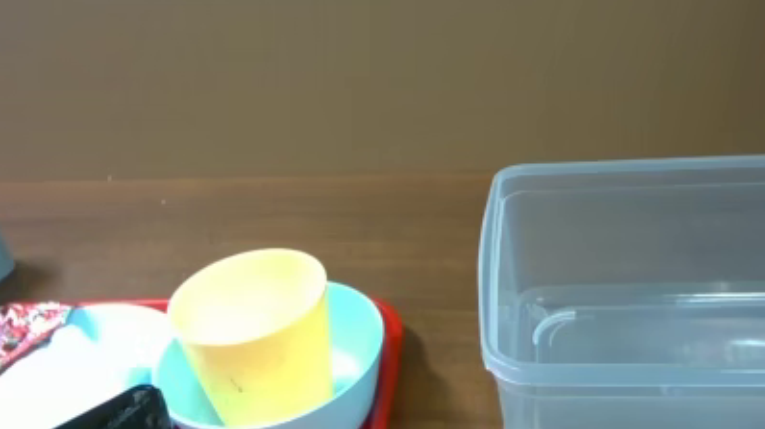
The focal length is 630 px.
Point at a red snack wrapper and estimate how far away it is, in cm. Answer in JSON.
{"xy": [20, 326], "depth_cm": 40.1}
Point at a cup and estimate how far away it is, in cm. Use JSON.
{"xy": [246, 308], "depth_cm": 31.2}
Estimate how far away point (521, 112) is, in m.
0.61
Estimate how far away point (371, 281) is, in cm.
47.5
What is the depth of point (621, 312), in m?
0.41
